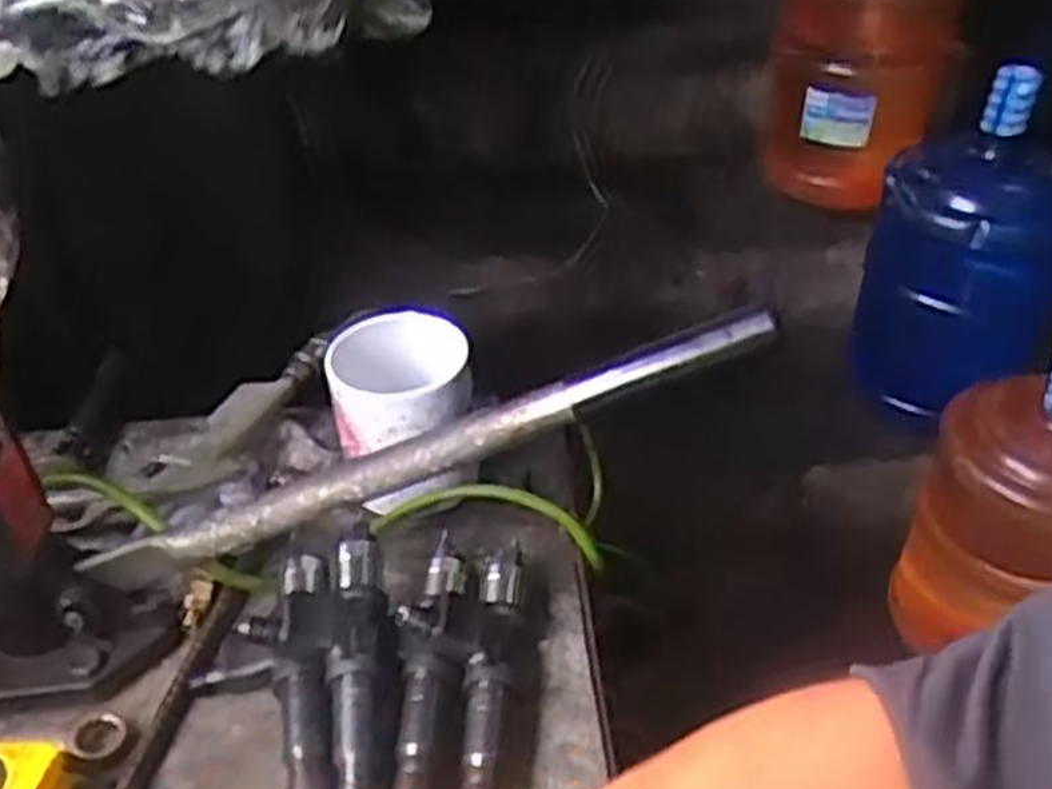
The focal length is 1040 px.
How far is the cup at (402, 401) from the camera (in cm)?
62.4
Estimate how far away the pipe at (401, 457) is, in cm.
48.8
